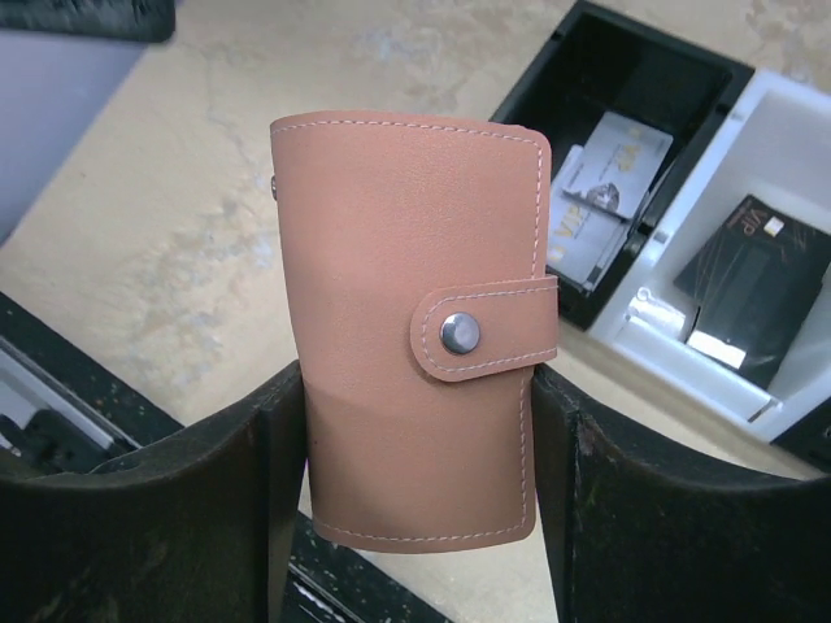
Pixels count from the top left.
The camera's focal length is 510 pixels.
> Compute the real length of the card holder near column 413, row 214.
~10.3 cm
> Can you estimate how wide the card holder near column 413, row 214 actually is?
~6.7 cm
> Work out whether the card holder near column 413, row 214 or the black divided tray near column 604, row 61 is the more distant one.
The black divided tray
